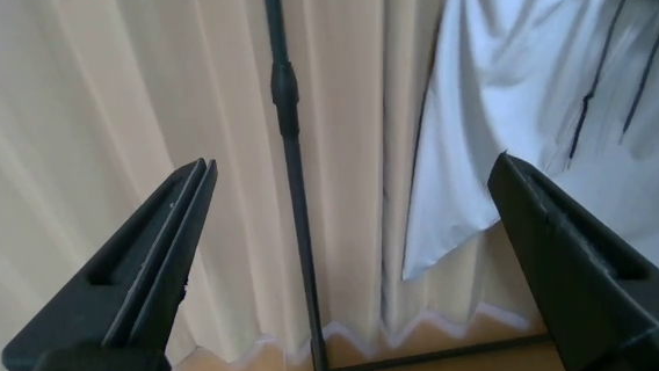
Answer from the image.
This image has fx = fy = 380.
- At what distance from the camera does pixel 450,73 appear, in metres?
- Around 0.639 m.
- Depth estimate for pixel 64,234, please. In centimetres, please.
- Around 73.5 cm.
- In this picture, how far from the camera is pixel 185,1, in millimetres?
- Around 575 mm.
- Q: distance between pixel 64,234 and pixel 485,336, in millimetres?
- Around 1068 mm.
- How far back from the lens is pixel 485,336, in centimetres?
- Around 106.5 cm.
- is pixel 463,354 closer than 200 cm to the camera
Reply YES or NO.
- YES.
